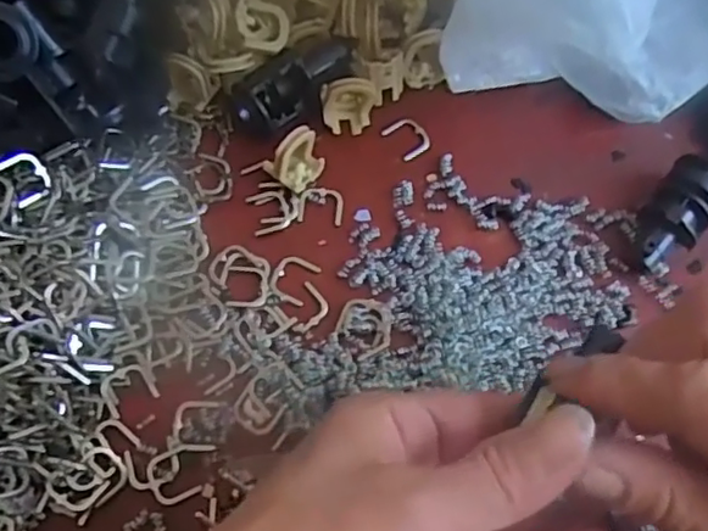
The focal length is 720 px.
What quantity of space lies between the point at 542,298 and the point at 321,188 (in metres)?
0.10

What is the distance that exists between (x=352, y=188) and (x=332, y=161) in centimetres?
1.6

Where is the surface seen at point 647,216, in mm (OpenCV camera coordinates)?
(124, -21, 304)

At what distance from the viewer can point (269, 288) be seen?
0.29 m

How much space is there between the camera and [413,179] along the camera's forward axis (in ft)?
1.03

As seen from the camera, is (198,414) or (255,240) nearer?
(198,414)

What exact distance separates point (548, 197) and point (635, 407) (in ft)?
0.51

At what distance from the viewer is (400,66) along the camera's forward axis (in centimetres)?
32.0

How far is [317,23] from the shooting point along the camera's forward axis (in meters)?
0.32

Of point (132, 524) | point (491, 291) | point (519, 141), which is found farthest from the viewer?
point (519, 141)

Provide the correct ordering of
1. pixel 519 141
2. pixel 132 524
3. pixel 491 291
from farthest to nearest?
pixel 519 141, pixel 491 291, pixel 132 524

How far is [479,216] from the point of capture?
0.31 meters

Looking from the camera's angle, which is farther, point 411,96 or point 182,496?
point 411,96

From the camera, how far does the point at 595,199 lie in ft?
1.03

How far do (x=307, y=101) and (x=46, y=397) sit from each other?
0.535 ft

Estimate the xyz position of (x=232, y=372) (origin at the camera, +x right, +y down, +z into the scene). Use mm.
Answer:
(-47, 42, 280)

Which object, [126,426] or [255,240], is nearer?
[126,426]

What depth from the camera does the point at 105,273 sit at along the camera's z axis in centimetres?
28.0

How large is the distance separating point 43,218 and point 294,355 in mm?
111

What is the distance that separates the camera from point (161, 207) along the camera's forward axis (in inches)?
11.74

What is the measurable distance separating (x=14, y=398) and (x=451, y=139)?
20.5cm

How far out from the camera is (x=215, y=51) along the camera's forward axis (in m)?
0.31

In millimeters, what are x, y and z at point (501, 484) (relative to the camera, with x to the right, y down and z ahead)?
(34, 51, 168)
